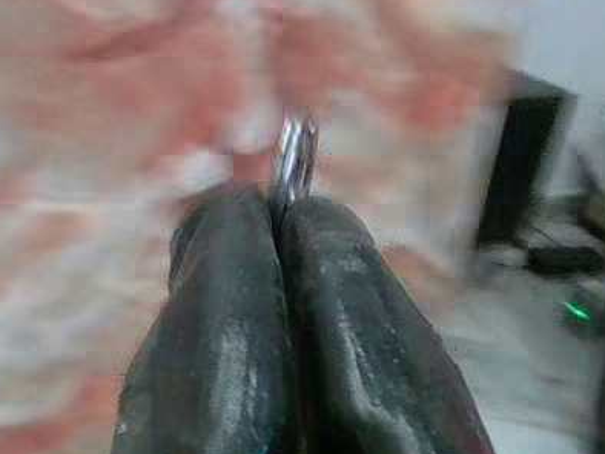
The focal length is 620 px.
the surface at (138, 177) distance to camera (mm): 278
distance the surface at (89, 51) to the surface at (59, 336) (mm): 141
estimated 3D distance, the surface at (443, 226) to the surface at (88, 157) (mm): 211
